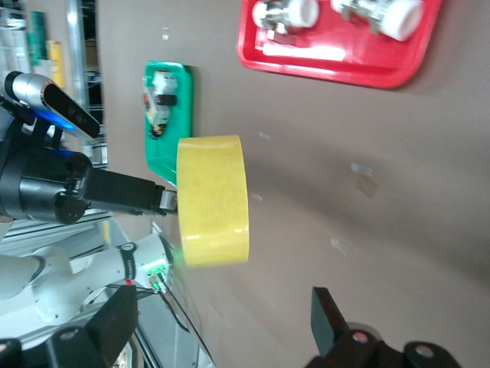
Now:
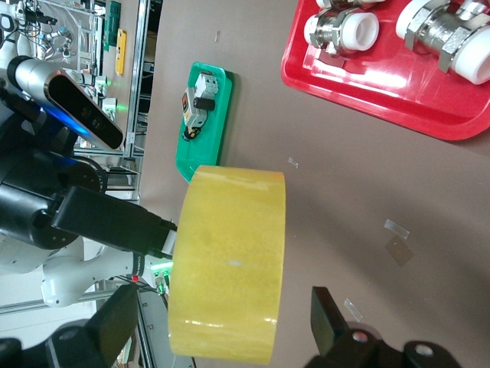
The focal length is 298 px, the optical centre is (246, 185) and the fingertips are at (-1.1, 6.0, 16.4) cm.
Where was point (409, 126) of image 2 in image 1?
[355, 82]
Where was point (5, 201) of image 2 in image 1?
[27, 191]
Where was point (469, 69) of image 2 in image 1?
[393, 29]
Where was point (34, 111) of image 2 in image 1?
[30, 116]
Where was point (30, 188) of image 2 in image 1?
[46, 177]
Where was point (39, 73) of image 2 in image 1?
[35, 84]
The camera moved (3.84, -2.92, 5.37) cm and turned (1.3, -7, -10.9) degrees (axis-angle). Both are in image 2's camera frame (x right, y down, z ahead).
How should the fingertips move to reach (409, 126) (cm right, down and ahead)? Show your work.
Same point in image 1: (355, 82)
Lens distortion: small
Without the rotation = (355, 82) rotated by (-1.3, 7, 10.9) degrees = (416, 111)
Disparity in y = 111 − 126 = -15 px
Pixels from centre = 111 − 185 = -74 px
Depth = (focal length × move down − pixels from centre × move ahead) / disparity = (298 × (-2.92) − (-74) × 5.37) / (-15) = (-870.16 − (-397.38)) / (-15) = -472.78 / (-15) = 31.5 cm
Right of the camera ≈ 17.4 cm
Down from the camera ≈ -6.3 cm
Offset = (right, down, depth) − fingertips = (17.4, -6.3, 31.5) − (-1.1, 6.0, 16.4) = (18.5, -12.3, 15.1) cm
Between the fingers? no
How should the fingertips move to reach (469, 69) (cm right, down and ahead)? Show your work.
Same point in image 1: (393, 29)
Lens distortion: small
Without the rotation = (393, 29) rotated by (-1.3, 7, 10.9) degrees = (468, 62)
Disparity in y = 62 − 69 = -7 px, too small to triangulate
Depth ≈ 25.0 cm
Right of the camera ≈ 19.0 cm
Down from the camera ≈ -9.9 cm
Offset = (right, down, depth) − fingertips = (19.0, -9.9, 25.0) − (-1.1, 6.0, 16.4) = (20.1, -15.9, 8.6) cm
Between the fingers? no
